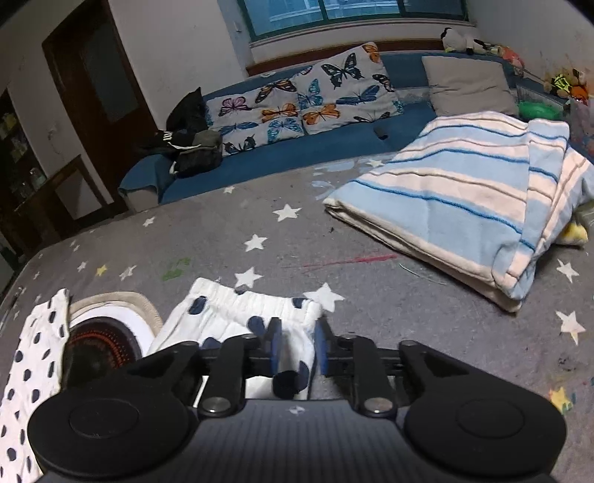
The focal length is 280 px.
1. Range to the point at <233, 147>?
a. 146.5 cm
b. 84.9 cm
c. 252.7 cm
a. 146.5 cm
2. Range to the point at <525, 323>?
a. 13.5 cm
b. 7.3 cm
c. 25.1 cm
a. 13.5 cm
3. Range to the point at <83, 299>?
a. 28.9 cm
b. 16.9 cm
a. 28.9 cm
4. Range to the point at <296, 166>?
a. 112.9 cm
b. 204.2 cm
a. 112.9 cm
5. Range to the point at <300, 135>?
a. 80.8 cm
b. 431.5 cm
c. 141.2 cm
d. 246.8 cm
c. 141.2 cm
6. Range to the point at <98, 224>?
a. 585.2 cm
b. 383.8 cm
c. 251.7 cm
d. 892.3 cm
c. 251.7 cm
